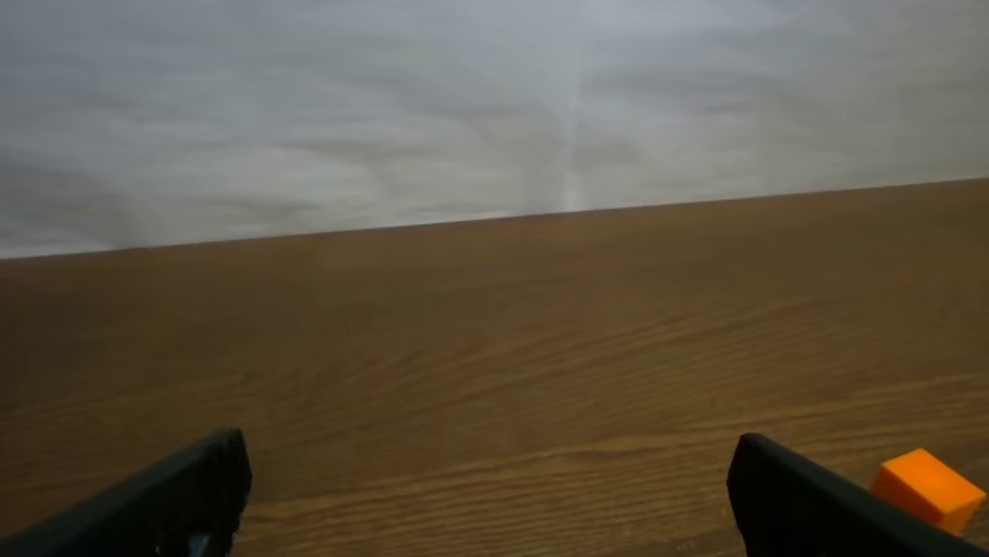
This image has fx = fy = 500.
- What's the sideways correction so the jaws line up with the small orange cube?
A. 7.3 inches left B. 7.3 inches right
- B
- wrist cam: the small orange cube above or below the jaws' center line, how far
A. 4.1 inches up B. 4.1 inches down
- B
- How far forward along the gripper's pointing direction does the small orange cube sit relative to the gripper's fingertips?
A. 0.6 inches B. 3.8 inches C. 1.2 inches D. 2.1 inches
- B
